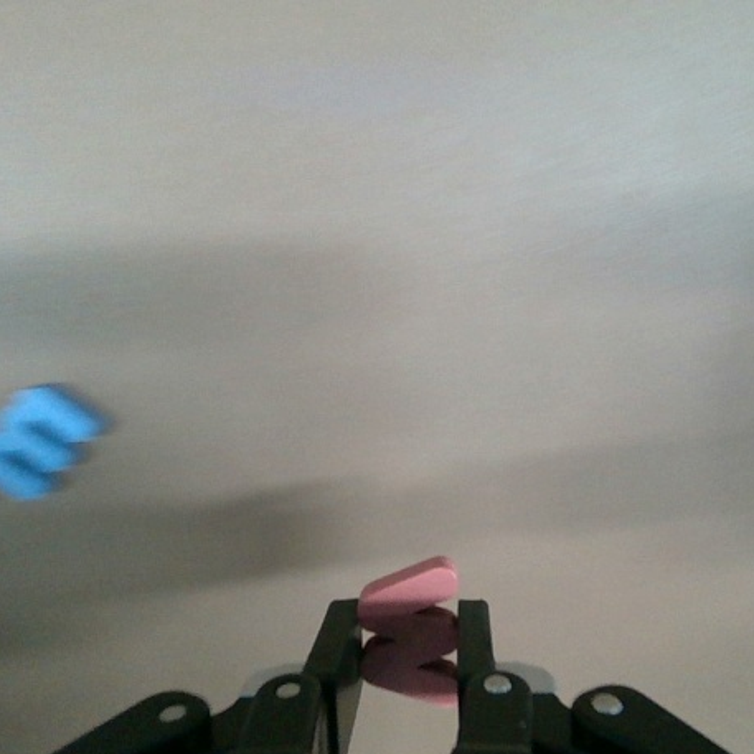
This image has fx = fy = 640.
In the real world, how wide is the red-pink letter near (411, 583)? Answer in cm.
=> My estimate is 2.1 cm.
